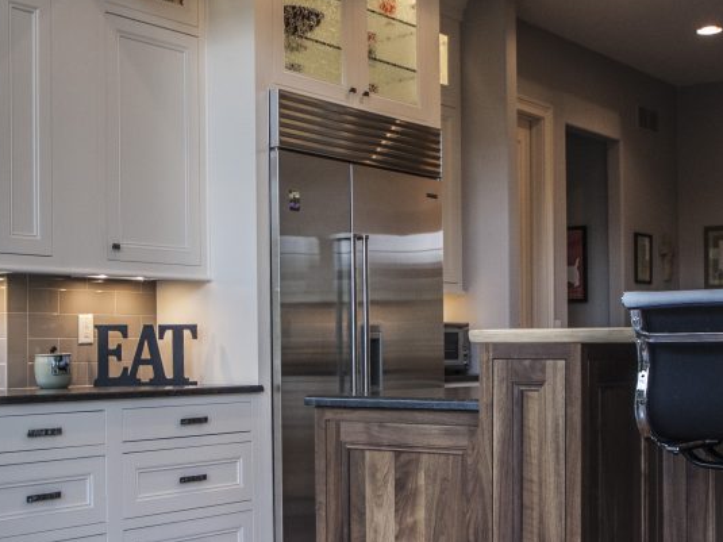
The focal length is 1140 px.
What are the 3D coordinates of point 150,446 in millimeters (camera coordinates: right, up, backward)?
(-780, -650, -4166)

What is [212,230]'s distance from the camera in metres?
4.81

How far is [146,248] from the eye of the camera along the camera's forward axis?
180 inches

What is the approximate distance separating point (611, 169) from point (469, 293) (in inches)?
79.7

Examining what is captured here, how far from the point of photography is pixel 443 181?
246 inches

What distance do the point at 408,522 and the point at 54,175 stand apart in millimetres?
2050

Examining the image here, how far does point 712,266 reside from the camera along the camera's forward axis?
8.42m

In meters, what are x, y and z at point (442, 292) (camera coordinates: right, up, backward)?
(0.40, -0.11, -5.62)

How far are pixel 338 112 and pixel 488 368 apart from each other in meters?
2.47

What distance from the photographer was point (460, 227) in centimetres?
635

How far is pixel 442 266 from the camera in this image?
5.59 meters

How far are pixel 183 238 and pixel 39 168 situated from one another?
29.1 inches

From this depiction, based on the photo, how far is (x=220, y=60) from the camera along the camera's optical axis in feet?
15.8

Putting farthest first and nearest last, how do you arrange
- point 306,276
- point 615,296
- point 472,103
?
point 615,296
point 472,103
point 306,276

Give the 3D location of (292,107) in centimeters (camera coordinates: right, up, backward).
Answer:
(-29, 68, -480)

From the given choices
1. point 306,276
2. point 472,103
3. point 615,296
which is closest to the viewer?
point 306,276

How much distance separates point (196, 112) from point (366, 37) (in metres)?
0.97

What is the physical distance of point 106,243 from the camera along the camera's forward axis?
4416 mm

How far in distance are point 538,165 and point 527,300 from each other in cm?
84

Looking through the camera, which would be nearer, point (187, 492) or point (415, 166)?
point (187, 492)

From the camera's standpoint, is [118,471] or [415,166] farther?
[415,166]

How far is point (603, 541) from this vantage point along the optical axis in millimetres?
2717

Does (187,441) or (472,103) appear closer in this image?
(187,441)
